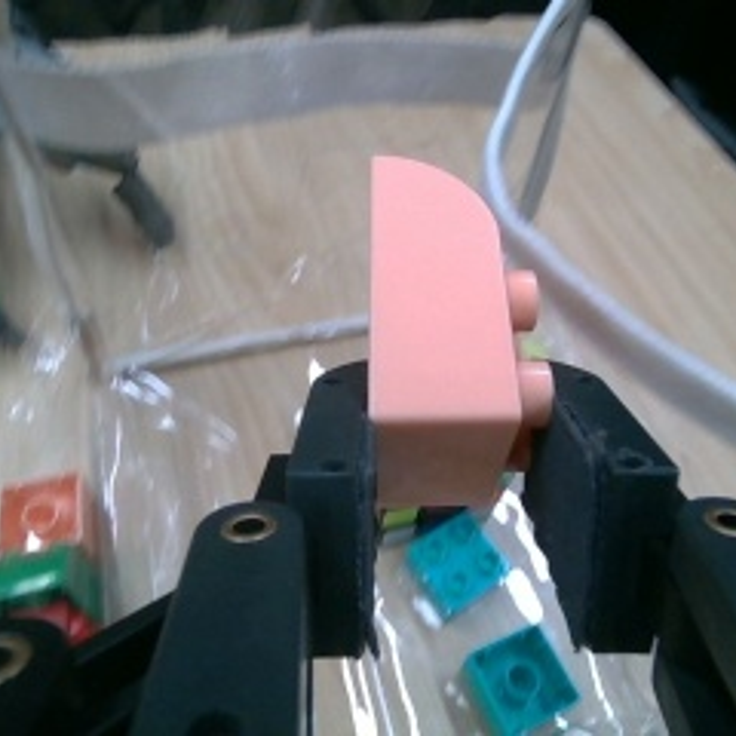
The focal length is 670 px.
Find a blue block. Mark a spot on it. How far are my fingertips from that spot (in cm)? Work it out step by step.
Where the fingertips would meet: at (450, 419), depth ≈ 11.2 cm
Blue block: at (522, 688), depth ≈ 23.9 cm
Forward = object depth - fingertip depth = 23.9 - 11.2 = 12.7 cm
Right of the fingertips ≈ 3.6 cm
Down from the fingertips ≈ 10.6 cm
Distance = sqrt(forward^2 + right^2 + down^2) = sqrt(12.7^2 + 3.6^2 + 10.6^2) = 16.9 cm
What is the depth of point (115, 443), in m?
0.303
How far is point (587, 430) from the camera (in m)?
0.079
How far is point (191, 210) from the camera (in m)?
0.397
